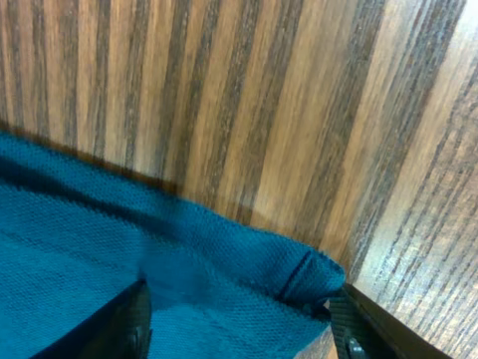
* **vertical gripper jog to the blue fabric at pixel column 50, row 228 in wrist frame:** up by 20 mm
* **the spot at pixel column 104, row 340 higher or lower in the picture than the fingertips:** lower
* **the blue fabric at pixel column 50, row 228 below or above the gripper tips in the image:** above
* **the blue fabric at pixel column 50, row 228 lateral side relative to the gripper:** left
